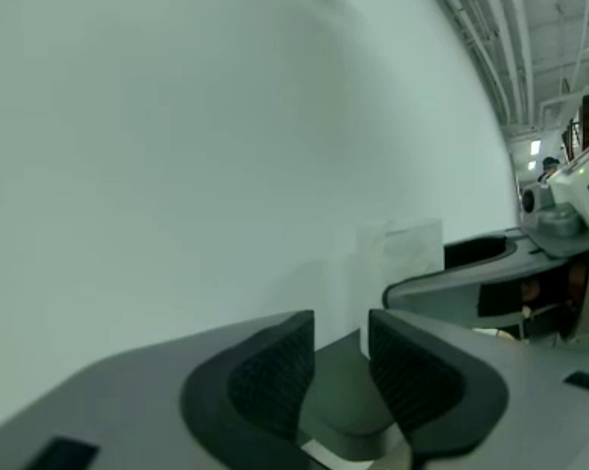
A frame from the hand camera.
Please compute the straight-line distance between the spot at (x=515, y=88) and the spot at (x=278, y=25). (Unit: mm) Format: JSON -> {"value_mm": 2721}
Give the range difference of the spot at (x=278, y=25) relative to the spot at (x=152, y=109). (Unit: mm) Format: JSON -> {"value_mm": 53}
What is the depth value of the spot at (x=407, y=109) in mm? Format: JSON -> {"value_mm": 324}
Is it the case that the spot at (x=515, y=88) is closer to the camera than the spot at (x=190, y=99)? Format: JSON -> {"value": false}
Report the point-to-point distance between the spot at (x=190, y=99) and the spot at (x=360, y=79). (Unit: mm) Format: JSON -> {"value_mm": 223}
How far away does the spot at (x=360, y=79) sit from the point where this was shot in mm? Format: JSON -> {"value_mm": 249}
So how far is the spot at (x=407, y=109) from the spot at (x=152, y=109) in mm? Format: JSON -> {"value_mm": 373}
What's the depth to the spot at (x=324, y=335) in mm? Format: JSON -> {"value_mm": 193}
